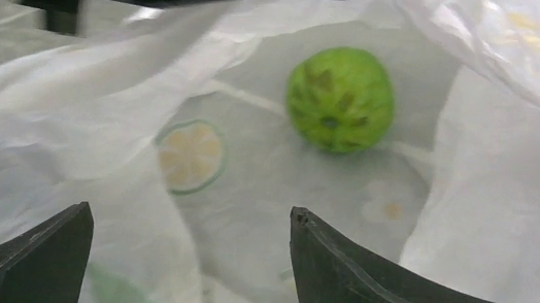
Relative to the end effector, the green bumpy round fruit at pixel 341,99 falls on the right.
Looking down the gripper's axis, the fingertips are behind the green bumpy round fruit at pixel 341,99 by 13 centimetres.
